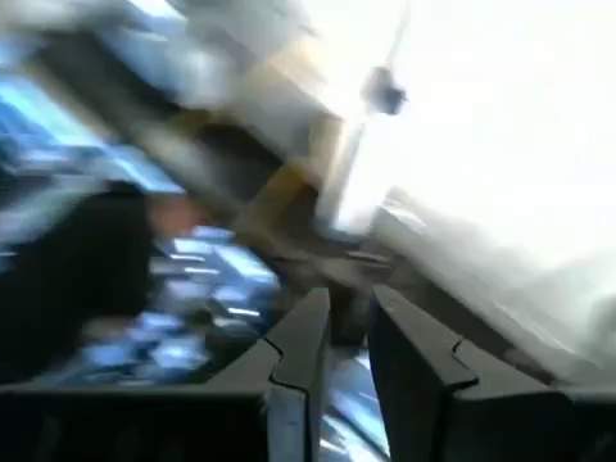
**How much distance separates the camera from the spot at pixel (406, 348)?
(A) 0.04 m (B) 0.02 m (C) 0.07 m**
(C) 0.07 m

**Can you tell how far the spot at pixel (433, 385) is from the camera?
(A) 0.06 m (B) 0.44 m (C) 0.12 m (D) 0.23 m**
(A) 0.06 m

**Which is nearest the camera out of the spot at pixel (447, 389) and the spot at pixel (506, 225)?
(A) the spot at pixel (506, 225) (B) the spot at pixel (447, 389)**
(B) the spot at pixel (447, 389)

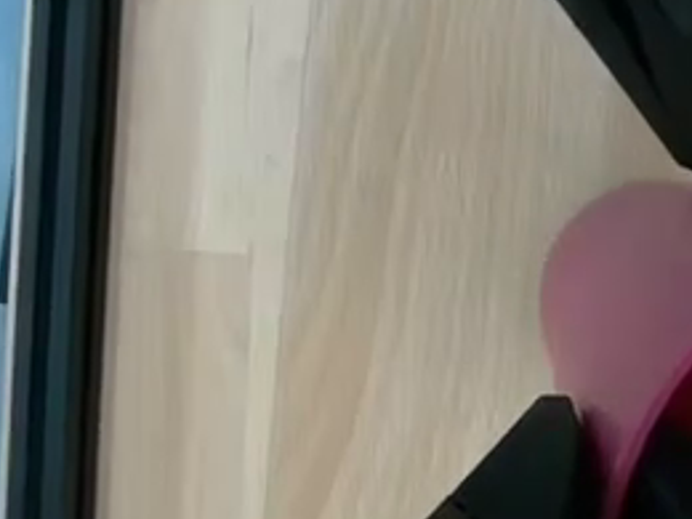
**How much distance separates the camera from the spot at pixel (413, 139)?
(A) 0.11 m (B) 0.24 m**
(B) 0.24 m

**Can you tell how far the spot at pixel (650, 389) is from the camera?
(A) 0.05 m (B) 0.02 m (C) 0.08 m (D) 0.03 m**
(C) 0.08 m

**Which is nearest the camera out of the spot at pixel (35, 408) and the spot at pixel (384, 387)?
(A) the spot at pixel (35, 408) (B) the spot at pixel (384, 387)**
(B) the spot at pixel (384, 387)

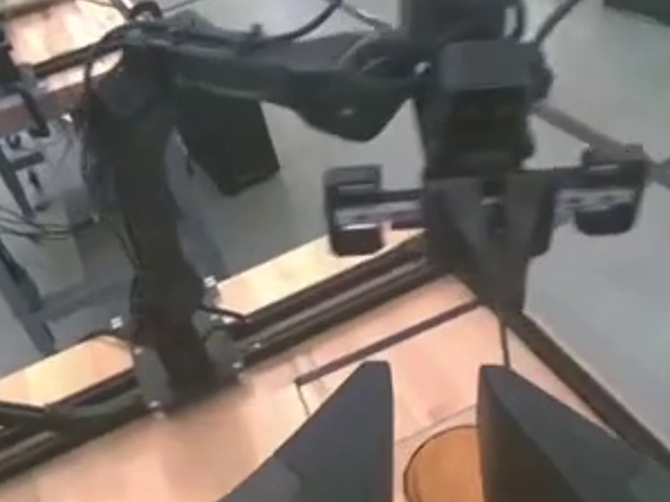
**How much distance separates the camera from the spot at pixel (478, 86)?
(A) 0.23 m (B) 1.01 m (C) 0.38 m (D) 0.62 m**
(C) 0.38 m

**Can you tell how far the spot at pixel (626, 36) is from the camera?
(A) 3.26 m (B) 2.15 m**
(A) 3.26 m

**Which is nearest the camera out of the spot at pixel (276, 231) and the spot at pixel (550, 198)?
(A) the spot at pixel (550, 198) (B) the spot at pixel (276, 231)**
(A) the spot at pixel (550, 198)

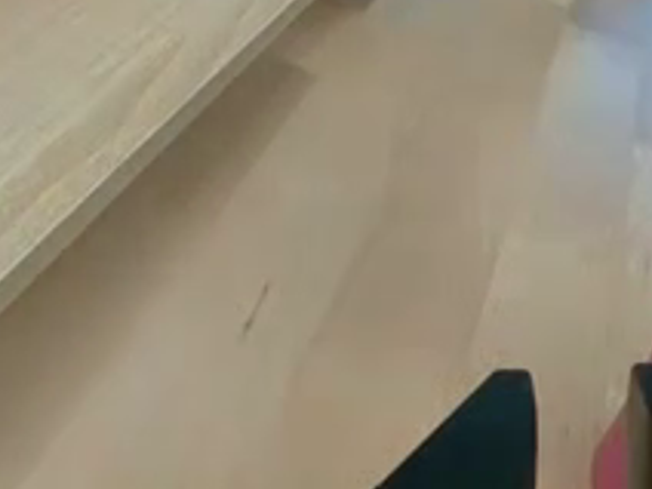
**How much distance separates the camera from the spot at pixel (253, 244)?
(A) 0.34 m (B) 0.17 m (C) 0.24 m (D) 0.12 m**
(A) 0.34 m

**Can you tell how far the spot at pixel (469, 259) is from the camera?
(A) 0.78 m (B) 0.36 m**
(B) 0.36 m

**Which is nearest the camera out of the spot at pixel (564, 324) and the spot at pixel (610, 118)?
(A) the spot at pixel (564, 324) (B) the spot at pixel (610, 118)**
(A) the spot at pixel (564, 324)

